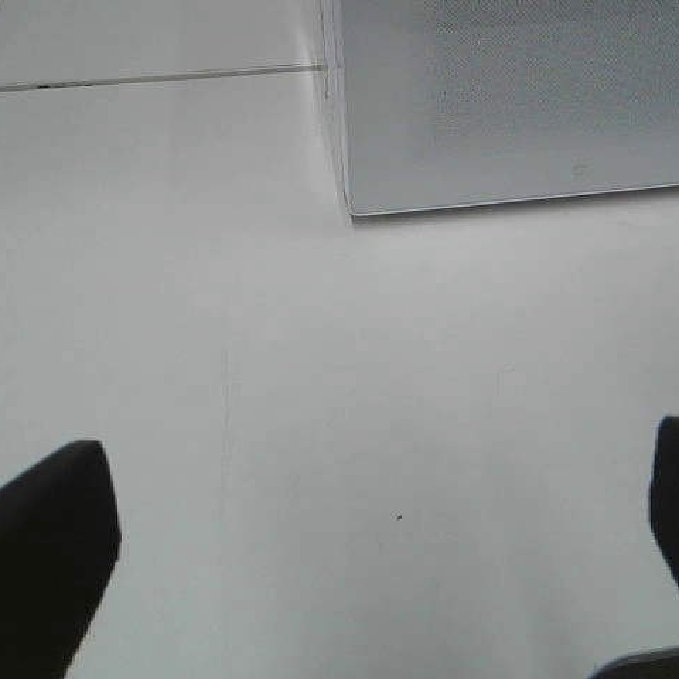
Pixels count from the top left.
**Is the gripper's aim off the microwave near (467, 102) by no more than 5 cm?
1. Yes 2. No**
2

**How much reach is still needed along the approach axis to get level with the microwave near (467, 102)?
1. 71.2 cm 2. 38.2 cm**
2

